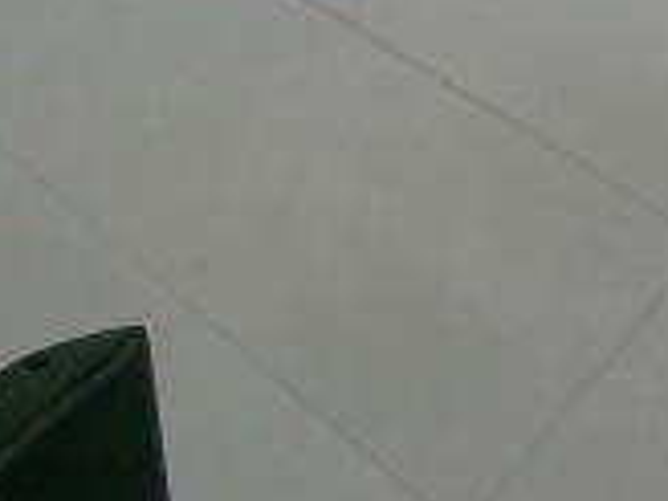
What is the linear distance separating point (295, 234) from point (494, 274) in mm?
53

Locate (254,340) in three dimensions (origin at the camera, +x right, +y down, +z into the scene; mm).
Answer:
(-18, 22, 223)

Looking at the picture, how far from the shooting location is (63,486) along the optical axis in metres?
0.08

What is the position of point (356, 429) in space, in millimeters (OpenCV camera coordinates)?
(6, 41, 204)

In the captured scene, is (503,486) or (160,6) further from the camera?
(160,6)

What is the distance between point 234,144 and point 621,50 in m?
0.11

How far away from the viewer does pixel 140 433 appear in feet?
0.30

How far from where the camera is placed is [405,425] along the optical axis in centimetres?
20.1

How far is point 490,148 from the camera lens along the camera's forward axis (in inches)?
9.27

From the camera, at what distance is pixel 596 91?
0.779ft

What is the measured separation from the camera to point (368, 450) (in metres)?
0.20

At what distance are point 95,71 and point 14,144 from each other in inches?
1.24

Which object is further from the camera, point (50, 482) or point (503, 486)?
point (503, 486)

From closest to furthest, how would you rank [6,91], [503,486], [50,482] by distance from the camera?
[50,482], [503,486], [6,91]

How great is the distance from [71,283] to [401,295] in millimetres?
86

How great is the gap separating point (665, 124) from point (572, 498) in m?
0.10

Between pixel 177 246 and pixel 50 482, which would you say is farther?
pixel 177 246

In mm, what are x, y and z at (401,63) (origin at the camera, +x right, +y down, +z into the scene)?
(20, -53, 258)

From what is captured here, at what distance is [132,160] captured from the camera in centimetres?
26.1

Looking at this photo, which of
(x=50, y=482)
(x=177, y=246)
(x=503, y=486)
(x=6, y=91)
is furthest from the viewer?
(x=6, y=91)

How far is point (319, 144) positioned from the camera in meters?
0.25

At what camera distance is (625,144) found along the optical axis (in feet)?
0.74

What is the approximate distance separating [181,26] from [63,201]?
66 mm
